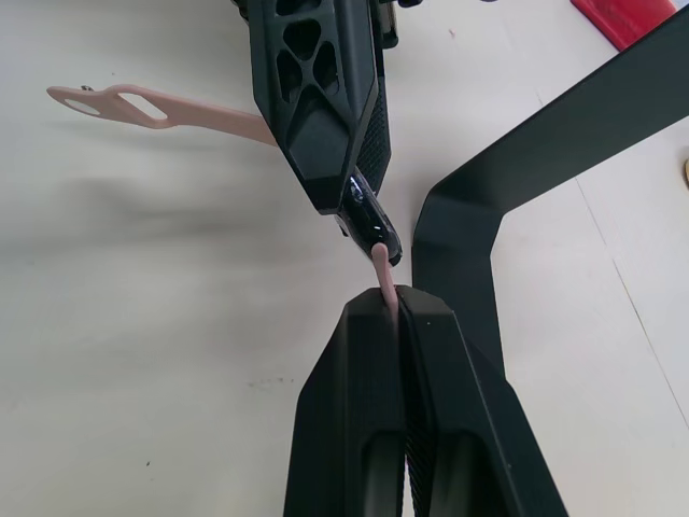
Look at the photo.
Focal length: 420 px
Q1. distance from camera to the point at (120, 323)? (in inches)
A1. 5.9 inches

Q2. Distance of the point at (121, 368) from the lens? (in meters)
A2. 0.146 meters

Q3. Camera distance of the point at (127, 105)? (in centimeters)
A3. 14.4 centimeters

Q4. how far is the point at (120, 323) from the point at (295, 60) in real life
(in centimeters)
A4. 11.0 centimeters

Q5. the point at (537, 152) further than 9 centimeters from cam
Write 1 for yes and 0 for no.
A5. 1

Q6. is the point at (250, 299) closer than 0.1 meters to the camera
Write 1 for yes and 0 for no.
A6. 0

